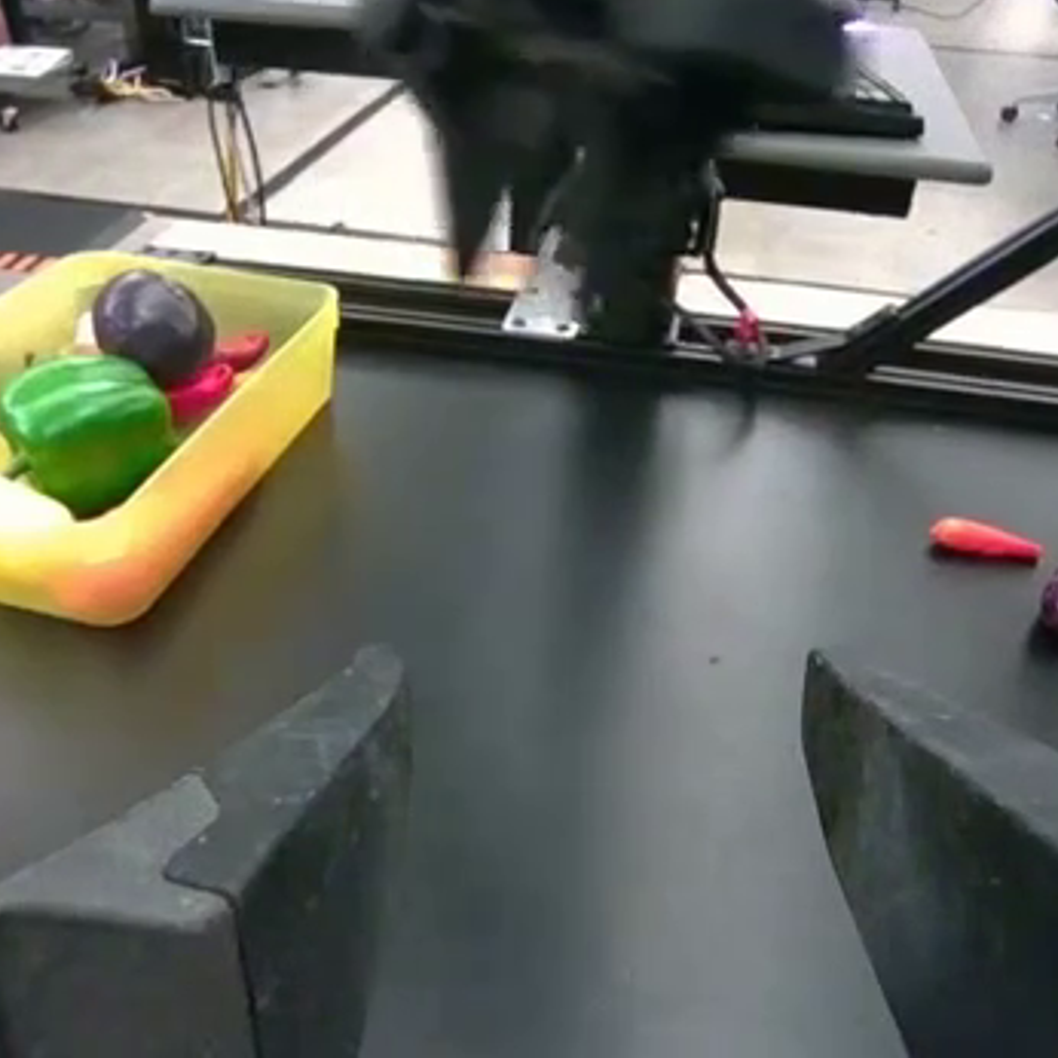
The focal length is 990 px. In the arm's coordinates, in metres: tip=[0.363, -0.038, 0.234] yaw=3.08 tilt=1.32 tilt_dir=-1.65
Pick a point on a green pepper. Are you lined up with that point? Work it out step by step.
Green pepper: at (81, 411)
Where the gripper would land if it went straight down: below the picture
Gap right in the picture ≈ -0.214 m
Gap up in the picture ≈ 0.341 m
Picture right, in the arm's axes = (cos(yaw), sin(yaw)) = (cos(3.08), sin(3.08)) = (-0.998, 0.062)
Picture up, in the arm's axes = (-sin(yaw), cos(yaw)) = (-0.062, -0.998)
Move = gap right × picture right + gap up × picture up = -0.214 × (-0.998, 0.062) + 0.341 × (-0.062, -0.998) = (0.192, -0.354) m
Goal = tip + move = (0.363, -0.038) + (0.192, -0.354) = (0.555, -0.392) m
Length of the move = √(0.192² + (-0.354)²) = 0.403 m
Lined up (within 0.02 m)? 0.403 ≥ 0.02, so no
